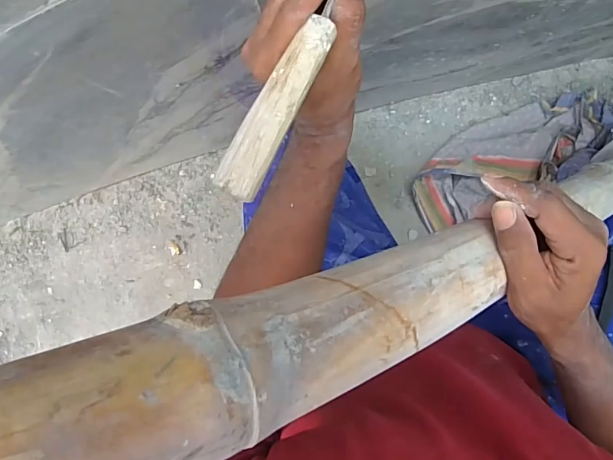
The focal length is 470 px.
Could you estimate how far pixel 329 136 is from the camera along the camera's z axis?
1.122 feet

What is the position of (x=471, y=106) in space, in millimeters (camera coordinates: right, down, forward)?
(319, -242, 850)

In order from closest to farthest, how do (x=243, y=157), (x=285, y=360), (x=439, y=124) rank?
1. (x=285, y=360)
2. (x=243, y=157)
3. (x=439, y=124)

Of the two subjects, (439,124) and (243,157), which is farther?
(439,124)

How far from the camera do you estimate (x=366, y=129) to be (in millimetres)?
871

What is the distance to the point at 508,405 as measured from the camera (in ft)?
1.04

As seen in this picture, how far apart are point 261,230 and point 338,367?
0.659 ft

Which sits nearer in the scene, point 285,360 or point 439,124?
point 285,360

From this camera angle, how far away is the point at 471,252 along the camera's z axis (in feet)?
0.87

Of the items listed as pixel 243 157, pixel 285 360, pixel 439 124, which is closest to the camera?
pixel 285 360

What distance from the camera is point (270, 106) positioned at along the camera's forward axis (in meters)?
0.26

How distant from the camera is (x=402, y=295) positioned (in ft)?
0.74

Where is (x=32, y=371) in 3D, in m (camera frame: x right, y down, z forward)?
(-0.094, 0.048, 0.135)

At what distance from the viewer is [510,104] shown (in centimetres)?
84.5

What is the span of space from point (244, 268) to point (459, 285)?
7.68 inches

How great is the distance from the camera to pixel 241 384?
163 millimetres

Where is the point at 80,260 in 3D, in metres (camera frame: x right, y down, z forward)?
(-0.485, 0.064, 0.924)

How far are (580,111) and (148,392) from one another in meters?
0.91

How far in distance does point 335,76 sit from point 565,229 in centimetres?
17.9

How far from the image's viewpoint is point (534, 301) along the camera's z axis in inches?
10.68

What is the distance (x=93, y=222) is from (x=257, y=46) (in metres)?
0.76

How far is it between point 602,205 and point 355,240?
0.32 metres
